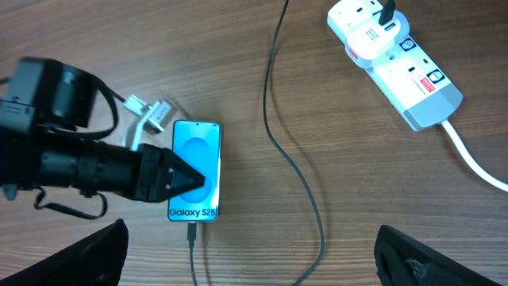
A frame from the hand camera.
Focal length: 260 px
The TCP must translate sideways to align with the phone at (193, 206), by 8.2cm to the left.
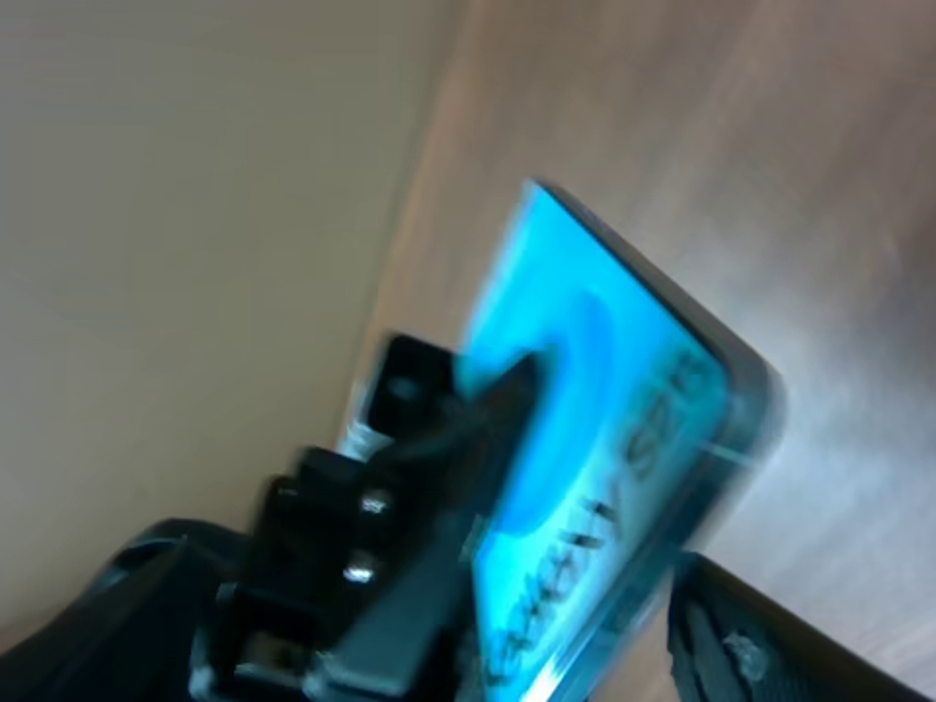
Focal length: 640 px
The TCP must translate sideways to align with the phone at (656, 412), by 3.3cm to the right.
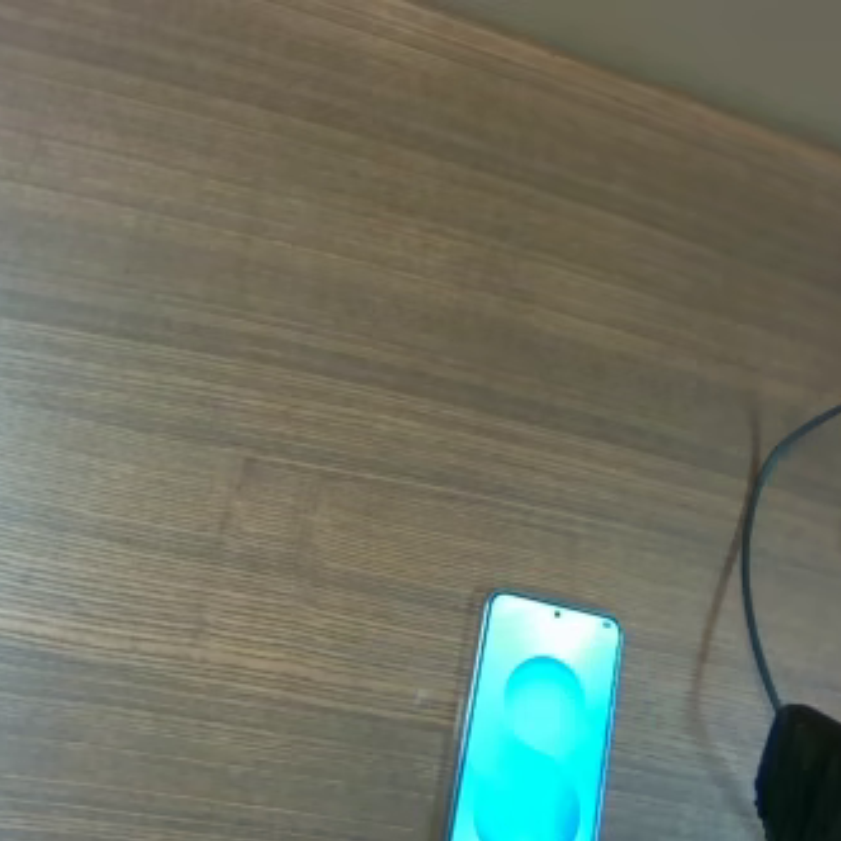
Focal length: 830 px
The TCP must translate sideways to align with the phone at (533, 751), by 7.4cm to the right.
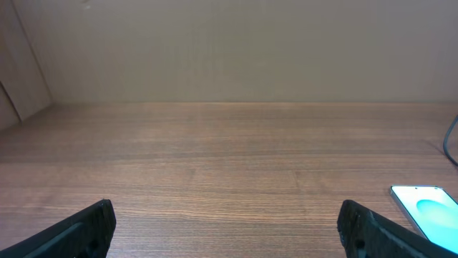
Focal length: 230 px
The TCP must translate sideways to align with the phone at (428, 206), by 26.0cm to the right.
